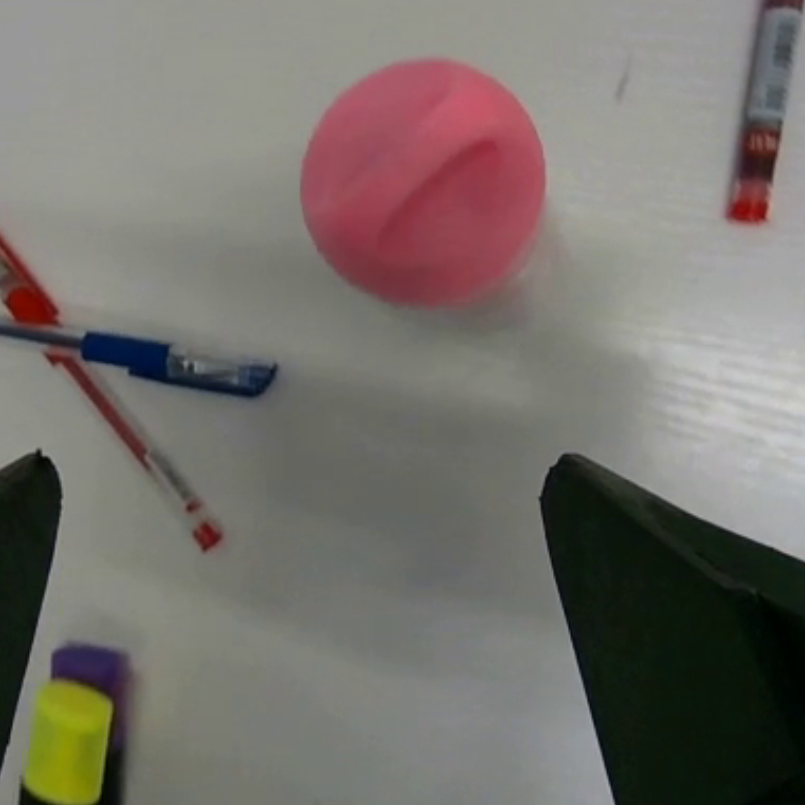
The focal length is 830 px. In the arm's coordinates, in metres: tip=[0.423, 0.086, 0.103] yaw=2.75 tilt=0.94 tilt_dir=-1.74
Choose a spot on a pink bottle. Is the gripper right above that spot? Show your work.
Pink bottle: at (423, 182)
Spot straight below the gripper: (411, 440)
Gap right in the picture ≈ 0.025 m
Gap up in the picture ≈ 0.047 m
Picture right, in the arm's axes = (cos(yaw), sin(yaw)) = (cos(2.75), sin(2.75)) = (-0.924, 0.382)
Picture up, in the arm's axes = (-sin(yaw), cos(yaw)) = (-0.382, -0.924)
Move = gap right · picture right + gap up · picture up = 0.025 · (-0.924, 0.382) + 0.047 · (-0.382, -0.924) = (-0.041, -0.034) m
New position = tip + move = (0.423, 0.086) + (-0.041, -0.034) = (0.382, 0.052) m
Distance to move = √((-0.041)² + (-0.034)²) = 0.053 m
Lined up (within 0.02 m)? 0.053 ≥ 0.02, so no
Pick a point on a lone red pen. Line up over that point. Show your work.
Lone red pen: at (772, 36)
Spot straight below the gripper: (411, 440)
Gap right in the picture ≈ 0.104 m
Gap up in the picture ≈ 0.111 m
Picture right, in the arm's axes = (cos(yaw), sin(yaw)) = (cos(2.75), sin(2.75)) = (-0.924, 0.382)
Picture up, in the arm's axes = (-sin(yaw), cos(yaw)) = (-0.382, -0.924)
Move = gap right · picture right + gap up · picture up = 0.104 · (-0.924, 0.382) + 0.111 · (-0.382, -0.924) = (-0.138, -0.063) m
New position = tip + move = (0.423, 0.086) + (-0.138, -0.063) = (0.285, 0.023) m
Distance to move = √((-0.138)² + (-0.063)²) = 0.152 m
Lined up already (within 0.02 m)? 0.152 ≥ 0.02, so no
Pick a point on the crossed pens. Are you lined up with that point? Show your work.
Crossed pens: at (47, 337)
Spot straight below the gripper: (411, 440)
Gap right in the picture ≈ -0.123 m
Gap up in the picture ≈ 0.035 m
Picture right, in the arm's axes = (cos(yaw), sin(yaw)) = (cos(2.75), sin(2.75)) = (-0.924, 0.382)
Picture up, in the arm's axes = (-sin(yaw), cos(yaw)) = (-0.382, -0.924)
Move = gap right · picture right + gap up · picture up = -0.123 · (-0.924, 0.382) + 0.035 · (-0.382, -0.924) = (0.100, -0.079) m
New position = tip + move = (0.423, 0.086) + (0.100, -0.079) = (0.523, 0.007) m
Distance to move = √(0.100² + (-0.079)²) = 0.127 m
Lined up (within 0.02 m)? 0.127 ≥ 0.02, so no
